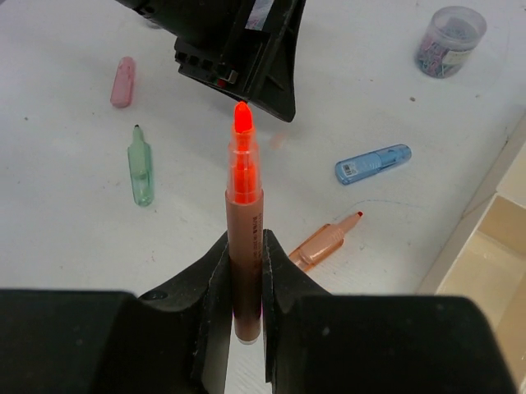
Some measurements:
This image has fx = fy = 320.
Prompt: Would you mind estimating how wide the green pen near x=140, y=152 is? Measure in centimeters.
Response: Close to 3 centimeters.

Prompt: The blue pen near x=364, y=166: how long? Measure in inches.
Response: My estimate is 3 inches.

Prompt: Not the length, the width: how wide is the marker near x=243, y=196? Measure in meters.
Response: My estimate is 0.01 meters.

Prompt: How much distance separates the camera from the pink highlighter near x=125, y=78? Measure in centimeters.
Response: Somewhere near 45 centimeters.

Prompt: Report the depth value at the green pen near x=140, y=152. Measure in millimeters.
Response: 399 millimeters or so.

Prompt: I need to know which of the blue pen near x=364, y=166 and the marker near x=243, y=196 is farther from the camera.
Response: The farther one is the blue pen.

